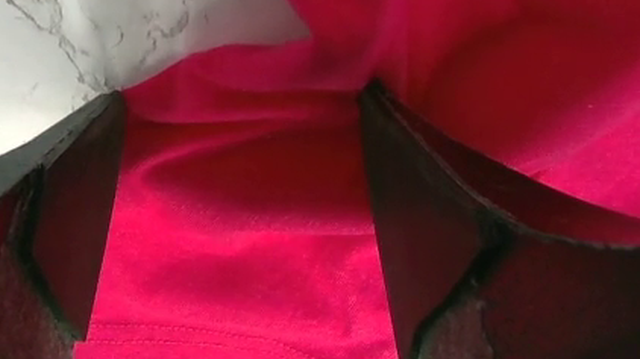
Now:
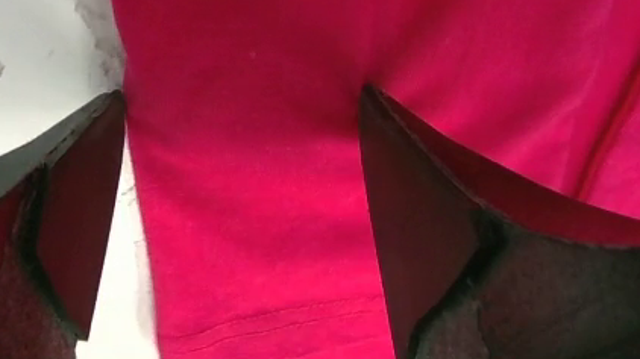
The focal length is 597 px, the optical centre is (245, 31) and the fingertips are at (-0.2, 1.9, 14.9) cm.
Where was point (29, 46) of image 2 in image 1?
[14, 79]
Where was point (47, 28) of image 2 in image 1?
[32, 62]
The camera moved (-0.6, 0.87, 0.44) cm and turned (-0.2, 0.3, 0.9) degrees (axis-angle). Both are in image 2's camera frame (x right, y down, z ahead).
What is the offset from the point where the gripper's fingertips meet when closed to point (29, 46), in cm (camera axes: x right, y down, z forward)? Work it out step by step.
Match in image 1: (14, 79)
Lens distortion: small
With the camera's turn undone = (14, 79) rotated by (0.2, -0.3, -0.9) degrees = (11, 81)
Disparity in y = 81 − 46 = 35 px
Pixels from centre = 81 − 31 = 50 px
Depth = (focal length × move down − pixels from centre × move ahead) / disparity = (597 × 0.87 − 50 × 0.44) / 35 = (519.39 − 22) / 35 = 497.39 / 35 = 14.2 cm
Right of the camera = (x − centre x) × depth / focal length = (29 − 245) × 14.2 / 597 = -5.1 cm
Down from the camera = (y − centre y) × depth / focal length = (46 − 31) × 14.2 / 597 = 0.4 cm
From the fingertips = (right, down, depth) − fingertips = (-5.1, 0.4, 14.2) − (-0.2, 1.9, 14.9) = (-4.9, -1.5, -0.7) cm
Between the fingers? maybe
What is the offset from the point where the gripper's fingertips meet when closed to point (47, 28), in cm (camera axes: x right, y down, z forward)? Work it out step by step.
Match in image 1: (32, 62)
Lens distortion: small
With the camera's turn undone = (32, 62) rotated by (0.2, -0.3, -0.9) degrees = (29, 63)
Disparity in y = 63 − 28 = 35 px
Pixels from centre = 63 − 31 = 32 px
Depth = (focal length × move down − pixels from centre × move ahead) / disparity = (597 × 0.87 − 32 × 0.44) / 35 = (519.39 − 14.08) / 35 = 505.31 / 35 = 14.4 cm
Right of the camera = (x − centre x) × depth / focal length = (47 − 245) × 14.4 / 597 = -4.8 cm
Down from the camera = (y − centre y) × depth / focal length = (28 − 31) × 14.4 / 597 = -0.1 cm
From the fingertips = (right, down, depth) − fingertips = (-4.8, -0.1, 14.4) − (-0.2, 1.9, 14.9) = (-4.6, -2.0, -0.5) cm
Between the fingers? maybe
